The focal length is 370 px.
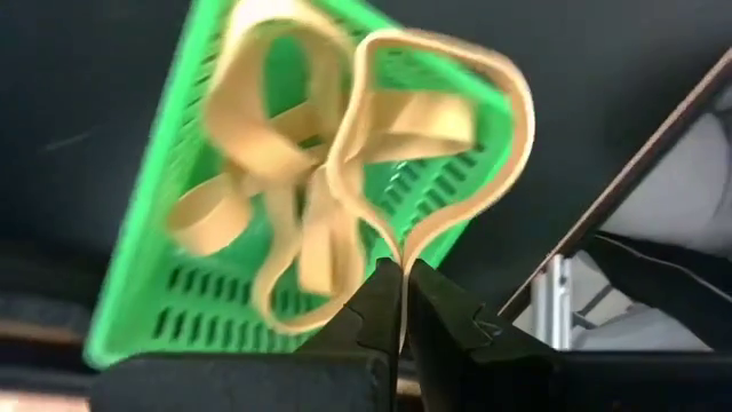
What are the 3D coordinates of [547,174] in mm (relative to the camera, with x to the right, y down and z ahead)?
(112, -22, 232)

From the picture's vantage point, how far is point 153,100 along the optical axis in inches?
5.90

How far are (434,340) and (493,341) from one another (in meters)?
0.02

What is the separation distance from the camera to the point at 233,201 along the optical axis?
148 mm

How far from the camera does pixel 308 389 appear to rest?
0.117 feet

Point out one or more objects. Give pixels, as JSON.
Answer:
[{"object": "tan rubber band", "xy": [440, 136]}]

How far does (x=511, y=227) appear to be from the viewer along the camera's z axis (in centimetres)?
24.9

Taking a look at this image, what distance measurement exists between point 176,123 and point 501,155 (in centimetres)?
11.0

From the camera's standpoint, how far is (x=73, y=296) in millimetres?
168

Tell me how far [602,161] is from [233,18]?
23.5 cm

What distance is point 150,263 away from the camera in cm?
15.4

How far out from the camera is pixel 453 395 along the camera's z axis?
0.06 meters

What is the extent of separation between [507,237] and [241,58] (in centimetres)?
20.2

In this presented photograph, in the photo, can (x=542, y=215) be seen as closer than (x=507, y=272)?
Yes

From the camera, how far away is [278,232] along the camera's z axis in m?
0.17

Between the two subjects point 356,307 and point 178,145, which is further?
point 178,145

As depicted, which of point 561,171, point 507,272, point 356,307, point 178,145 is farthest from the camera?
point 507,272

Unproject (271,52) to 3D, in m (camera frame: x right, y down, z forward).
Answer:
(-0.039, -0.063, 0.148)
